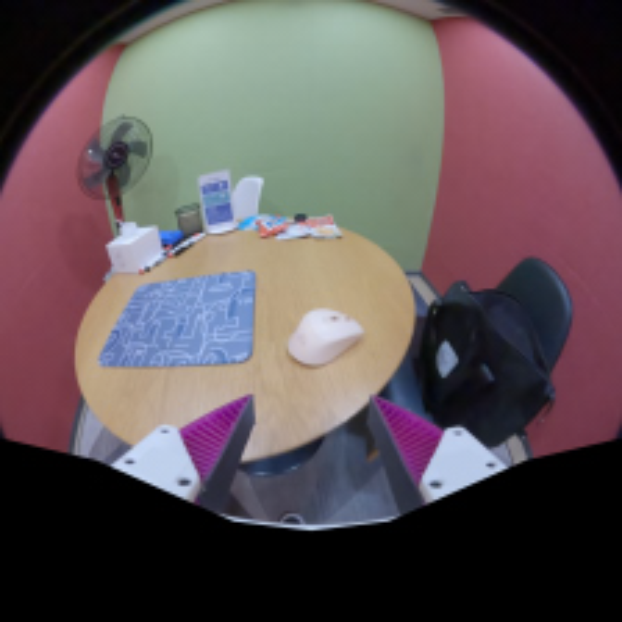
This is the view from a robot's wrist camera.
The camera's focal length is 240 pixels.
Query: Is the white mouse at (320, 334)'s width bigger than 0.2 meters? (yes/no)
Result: No.
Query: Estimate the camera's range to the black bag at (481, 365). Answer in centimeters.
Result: 38 centimeters.
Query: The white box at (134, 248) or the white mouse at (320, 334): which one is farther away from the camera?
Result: The white box.
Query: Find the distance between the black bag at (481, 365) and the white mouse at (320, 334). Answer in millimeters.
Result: 339 millimeters.
